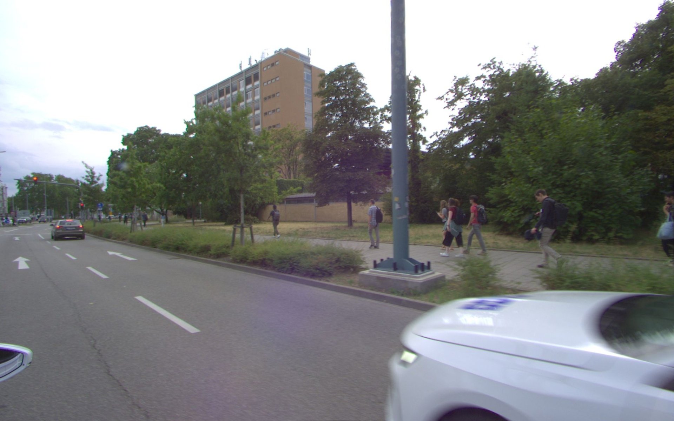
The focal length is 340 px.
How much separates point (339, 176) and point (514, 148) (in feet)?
37.3

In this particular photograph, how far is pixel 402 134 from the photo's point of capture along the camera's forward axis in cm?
687

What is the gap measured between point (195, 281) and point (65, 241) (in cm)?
1943

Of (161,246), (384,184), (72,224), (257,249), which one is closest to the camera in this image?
(257,249)

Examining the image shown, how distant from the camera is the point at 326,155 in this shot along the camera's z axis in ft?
72.9

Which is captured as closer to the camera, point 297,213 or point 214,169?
point 214,169

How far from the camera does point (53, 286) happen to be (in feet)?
25.3

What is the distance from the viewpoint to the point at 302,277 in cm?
808

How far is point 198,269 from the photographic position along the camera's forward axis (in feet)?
33.3

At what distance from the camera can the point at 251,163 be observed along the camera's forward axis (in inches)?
448

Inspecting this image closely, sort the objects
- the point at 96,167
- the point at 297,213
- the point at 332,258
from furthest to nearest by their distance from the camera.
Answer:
the point at 297,213
the point at 96,167
the point at 332,258

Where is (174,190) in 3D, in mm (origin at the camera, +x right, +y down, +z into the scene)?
(-16304, -2571, 34612)

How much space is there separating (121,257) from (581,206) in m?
16.6

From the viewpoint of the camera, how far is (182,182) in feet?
117

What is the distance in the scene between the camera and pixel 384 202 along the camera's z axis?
3364 cm

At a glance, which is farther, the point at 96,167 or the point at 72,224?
the point at 96,167

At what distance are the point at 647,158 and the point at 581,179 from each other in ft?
21.8

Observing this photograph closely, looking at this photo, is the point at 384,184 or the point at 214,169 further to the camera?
the point at 214,169

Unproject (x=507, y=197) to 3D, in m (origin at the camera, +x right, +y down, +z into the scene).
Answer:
(7.46, -0.81, 15.12)

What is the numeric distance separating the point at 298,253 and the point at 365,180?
63.3 ft

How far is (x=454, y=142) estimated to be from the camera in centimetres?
2185

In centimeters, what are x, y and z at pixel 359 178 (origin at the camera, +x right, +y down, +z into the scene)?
(170, -283, 2641)

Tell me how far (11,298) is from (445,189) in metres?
25.4
